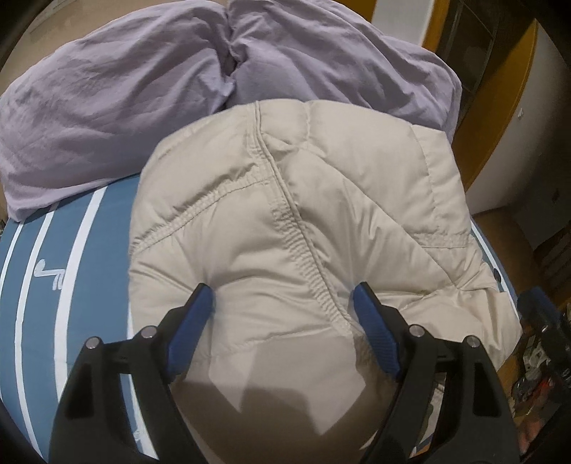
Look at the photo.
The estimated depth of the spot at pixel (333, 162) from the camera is 4.6 inches.
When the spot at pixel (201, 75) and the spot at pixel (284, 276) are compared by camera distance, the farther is the spot at pixel (201, 75).
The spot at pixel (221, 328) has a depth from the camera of 4.2 inches.
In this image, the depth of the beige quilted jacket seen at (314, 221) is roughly 4.3 inches.
